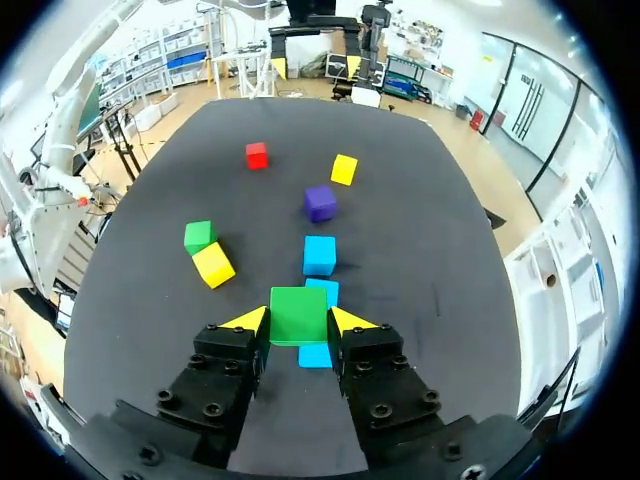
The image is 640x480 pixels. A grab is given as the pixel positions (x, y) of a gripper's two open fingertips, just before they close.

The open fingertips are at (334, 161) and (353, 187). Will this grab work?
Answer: Yes

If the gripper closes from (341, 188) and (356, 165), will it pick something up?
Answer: Yes

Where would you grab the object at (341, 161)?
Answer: [[326, 169], [359, 178]]

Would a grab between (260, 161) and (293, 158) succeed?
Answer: No

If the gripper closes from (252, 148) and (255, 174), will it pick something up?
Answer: Yes

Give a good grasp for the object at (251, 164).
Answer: [[241, 161], [273, 158]]

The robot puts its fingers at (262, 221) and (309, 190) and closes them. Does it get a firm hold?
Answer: No

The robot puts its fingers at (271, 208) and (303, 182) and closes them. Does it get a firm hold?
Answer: No

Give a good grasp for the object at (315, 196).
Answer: [[298, 212], [337, 204]]

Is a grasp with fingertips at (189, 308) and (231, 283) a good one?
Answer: No

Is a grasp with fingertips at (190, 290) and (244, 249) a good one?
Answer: Yes

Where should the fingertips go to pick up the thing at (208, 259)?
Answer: [[197, 281], [237, 257]]

